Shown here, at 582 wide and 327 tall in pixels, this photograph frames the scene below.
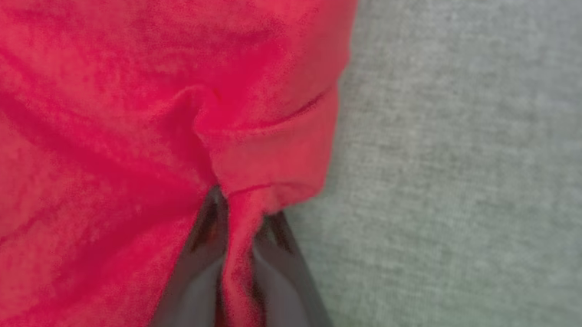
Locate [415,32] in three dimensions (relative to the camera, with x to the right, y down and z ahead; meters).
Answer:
(0.030, -0.032, 0.096)

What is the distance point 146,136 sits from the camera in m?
0.097

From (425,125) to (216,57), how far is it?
0.054 meters

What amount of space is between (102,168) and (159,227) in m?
0.024

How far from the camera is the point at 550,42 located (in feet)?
0.304

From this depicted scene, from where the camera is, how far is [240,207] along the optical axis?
0.085m

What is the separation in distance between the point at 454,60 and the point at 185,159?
0.070 m

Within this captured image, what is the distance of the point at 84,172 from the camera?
99mm

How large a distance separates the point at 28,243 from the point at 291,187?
0.073 m

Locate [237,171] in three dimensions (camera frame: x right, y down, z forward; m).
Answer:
(-0.013, 0.002, 0.087)

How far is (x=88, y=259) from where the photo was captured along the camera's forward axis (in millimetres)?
94

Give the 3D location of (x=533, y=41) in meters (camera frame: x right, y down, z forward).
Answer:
(0.055, -0.028, 0.093)

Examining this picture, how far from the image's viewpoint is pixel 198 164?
3.77 inches

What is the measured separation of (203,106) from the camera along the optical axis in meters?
0.095

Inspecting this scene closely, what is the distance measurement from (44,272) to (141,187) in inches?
1.36

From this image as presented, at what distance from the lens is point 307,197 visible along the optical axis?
3.54 inches

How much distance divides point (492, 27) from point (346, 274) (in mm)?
67

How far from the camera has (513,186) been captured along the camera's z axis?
0.088m
